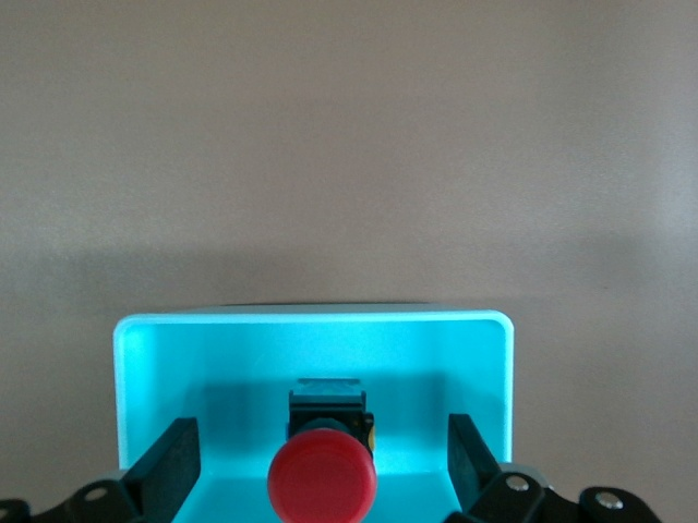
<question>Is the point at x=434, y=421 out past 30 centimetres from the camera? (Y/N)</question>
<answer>N</answer>
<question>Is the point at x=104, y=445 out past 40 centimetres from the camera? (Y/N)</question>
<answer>N</answer>
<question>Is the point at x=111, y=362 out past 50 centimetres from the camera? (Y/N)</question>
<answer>N</answer>
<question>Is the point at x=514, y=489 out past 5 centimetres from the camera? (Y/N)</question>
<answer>Y</answer>
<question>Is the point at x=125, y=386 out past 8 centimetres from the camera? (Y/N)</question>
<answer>Y</answer>
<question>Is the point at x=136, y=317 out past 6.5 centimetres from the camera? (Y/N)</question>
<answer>Y</answer>
